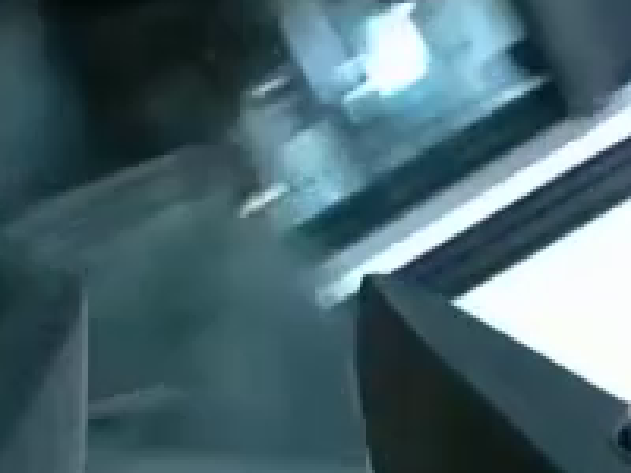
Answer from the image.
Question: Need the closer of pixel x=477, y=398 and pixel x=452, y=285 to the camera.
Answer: pixel x=477, y=398

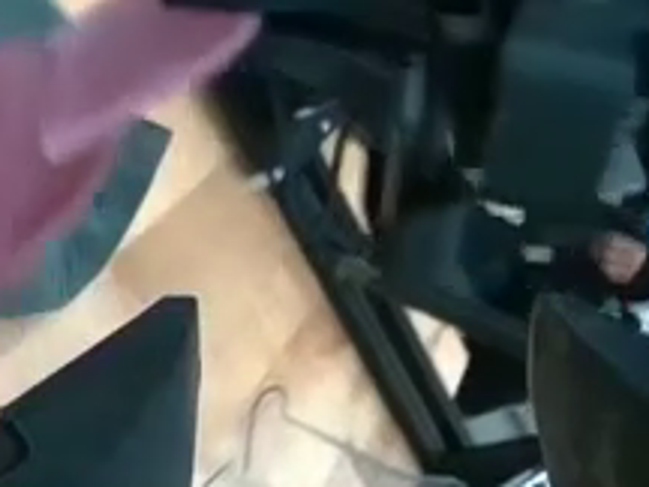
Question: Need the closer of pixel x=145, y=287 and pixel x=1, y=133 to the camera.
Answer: pixel x=1, y=133

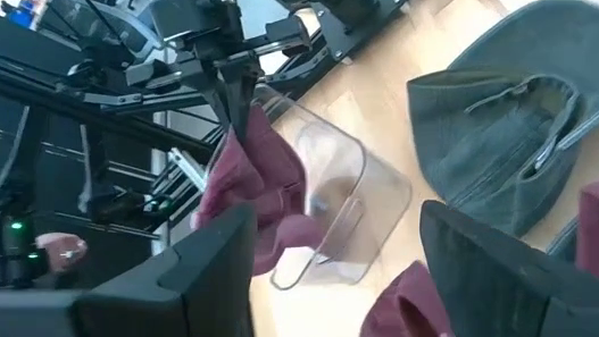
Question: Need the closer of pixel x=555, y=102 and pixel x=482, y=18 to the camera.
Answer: pixel x=555, y=102

